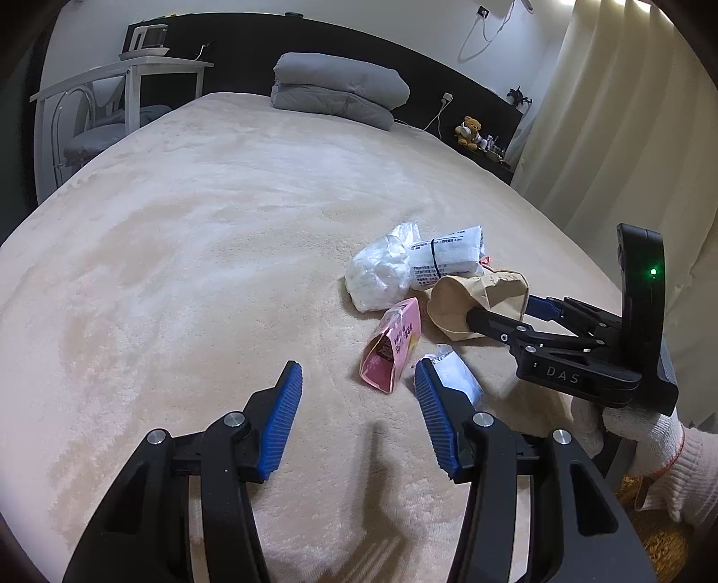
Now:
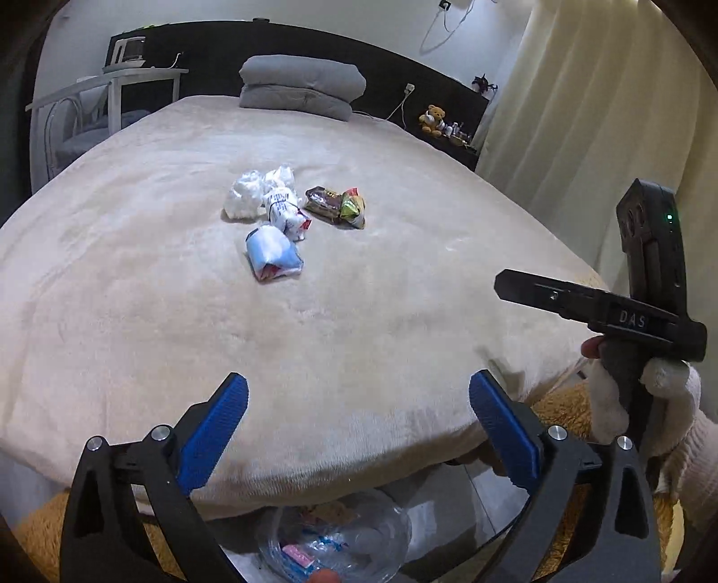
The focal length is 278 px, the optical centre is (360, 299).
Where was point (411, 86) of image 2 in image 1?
[449, 96]
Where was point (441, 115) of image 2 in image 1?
[477, 128]
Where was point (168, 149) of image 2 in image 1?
[210, 160]
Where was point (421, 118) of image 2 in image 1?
[457, 129]
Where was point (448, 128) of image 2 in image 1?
[482, 141]
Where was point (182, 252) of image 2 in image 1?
[327, 403]
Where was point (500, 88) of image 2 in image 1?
[535, 103]
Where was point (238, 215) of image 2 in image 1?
[372, 308]
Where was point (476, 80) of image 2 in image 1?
[511, 92]
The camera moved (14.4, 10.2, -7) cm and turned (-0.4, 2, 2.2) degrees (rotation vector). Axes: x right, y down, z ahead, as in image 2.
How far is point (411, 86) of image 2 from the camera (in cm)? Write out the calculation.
Match in image 1: (449, 96)
Lens distortion: too large to triangulate
Estimated depth ≈ 160.7 cm
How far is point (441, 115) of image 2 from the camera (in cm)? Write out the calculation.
Match in image 1: (477, 128)
Lens distortion: too large to triangulate
Estimated depth ≈ 180.0 cm
